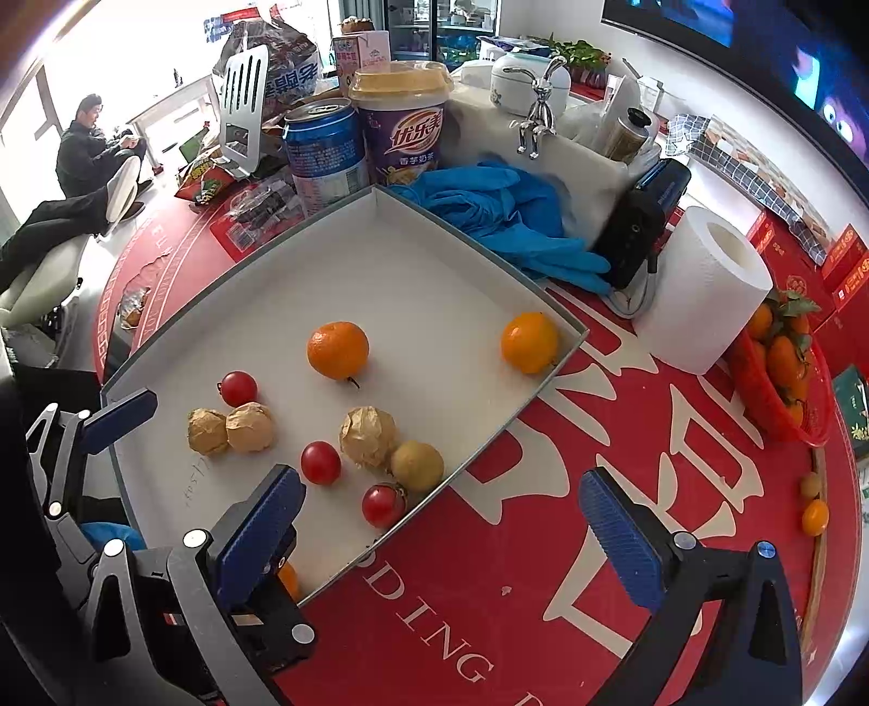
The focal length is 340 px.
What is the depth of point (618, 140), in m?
0.160
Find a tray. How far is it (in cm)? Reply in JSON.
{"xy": [433, 300], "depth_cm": 23.0}
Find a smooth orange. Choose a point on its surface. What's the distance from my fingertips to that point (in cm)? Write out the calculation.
Where the fingertips would meet: pixel (440, 463), depth ≈ 12.9 cm
Smooth orange: pixel (529, 339), depth ≈ 18.5 cm
Ahead = object depth - fingertip depth = 18.5 - 12.9 = 5.6 cm
Right of the fingertips ≈ 5.1 cm
Down from the fingertips ≈ -5.5 cm
Distance = √(ahead² + right² + down²) = √(5.6² + 5.1² + (-5.5)²) = 9.4 cm
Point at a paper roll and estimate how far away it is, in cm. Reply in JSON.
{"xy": [713, 280], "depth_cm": 14.3}
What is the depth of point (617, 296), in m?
0.233
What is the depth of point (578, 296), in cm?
24.0
